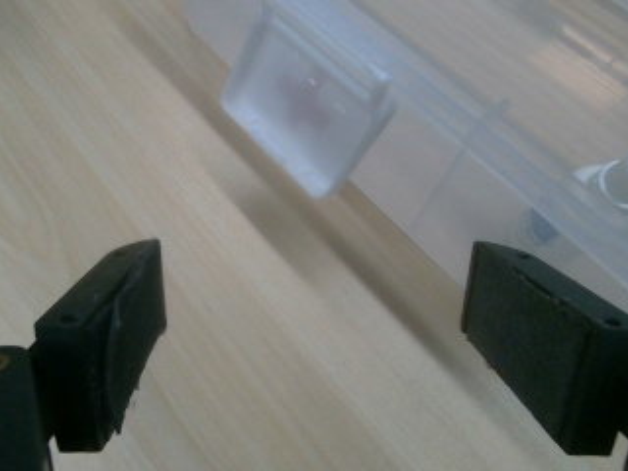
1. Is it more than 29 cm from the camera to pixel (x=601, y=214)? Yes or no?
No.
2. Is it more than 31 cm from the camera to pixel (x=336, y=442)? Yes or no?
No.
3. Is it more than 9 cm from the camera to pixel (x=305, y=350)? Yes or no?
Yes.
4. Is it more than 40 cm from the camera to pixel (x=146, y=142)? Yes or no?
No.
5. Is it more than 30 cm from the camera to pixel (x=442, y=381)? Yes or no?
No.
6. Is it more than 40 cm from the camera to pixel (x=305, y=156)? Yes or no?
No.
